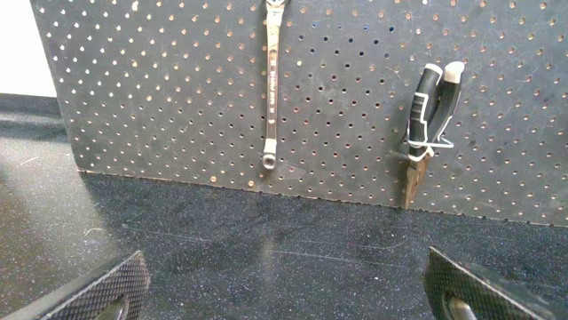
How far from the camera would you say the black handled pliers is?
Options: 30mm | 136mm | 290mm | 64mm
290mm
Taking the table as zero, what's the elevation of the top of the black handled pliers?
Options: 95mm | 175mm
175mm
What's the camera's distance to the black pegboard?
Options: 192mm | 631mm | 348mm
348mm
